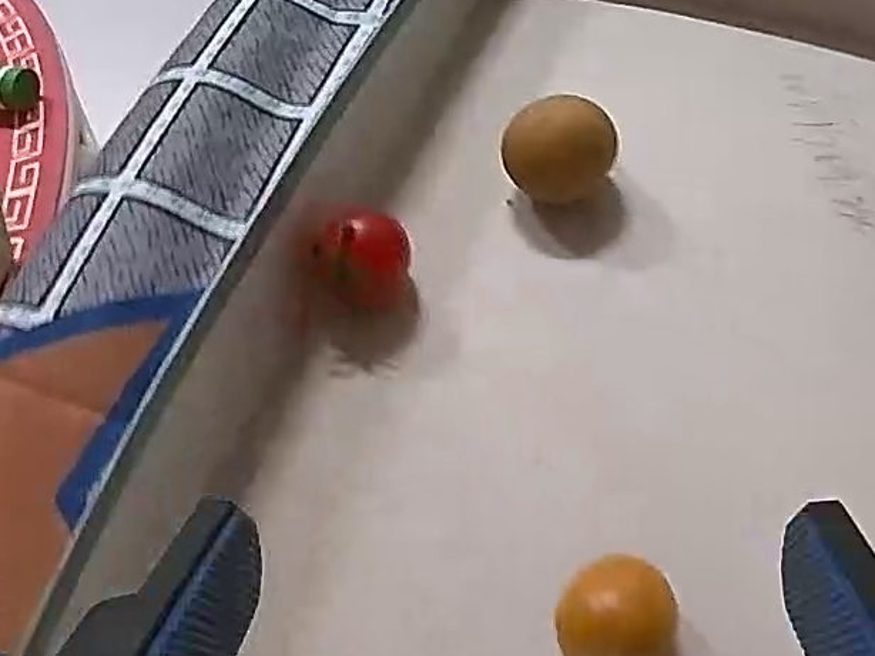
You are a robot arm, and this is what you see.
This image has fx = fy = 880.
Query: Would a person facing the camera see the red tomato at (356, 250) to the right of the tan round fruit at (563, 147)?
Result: yes
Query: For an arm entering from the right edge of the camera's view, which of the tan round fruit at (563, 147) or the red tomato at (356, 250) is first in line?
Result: the tan round fruit
